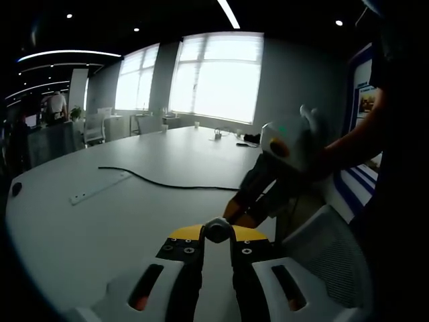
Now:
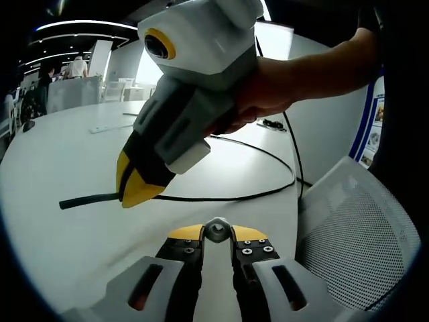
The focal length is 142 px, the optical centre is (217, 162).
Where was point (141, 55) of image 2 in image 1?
[117, 81]
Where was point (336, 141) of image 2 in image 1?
hidden
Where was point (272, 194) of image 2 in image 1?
hidden
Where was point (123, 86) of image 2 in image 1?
[102, 117]
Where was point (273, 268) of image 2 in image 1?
on the gripper
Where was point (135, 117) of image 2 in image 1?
[109, 171]
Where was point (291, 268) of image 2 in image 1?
on the gripper
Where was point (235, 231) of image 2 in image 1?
on the gripper
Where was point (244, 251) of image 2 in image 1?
on the gripper
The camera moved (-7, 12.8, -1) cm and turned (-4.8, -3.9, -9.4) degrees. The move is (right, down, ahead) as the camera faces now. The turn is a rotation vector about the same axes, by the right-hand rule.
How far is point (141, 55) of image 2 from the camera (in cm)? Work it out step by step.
Match in image 1: (117, 81)
Lens distortion: too large to triangulate
Estimated depth ≈ 340.5 cm
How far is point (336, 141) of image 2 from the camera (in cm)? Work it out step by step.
Match in image 1: hidden, so can't triangulate
Estimated depth ≈ 168.2 cm
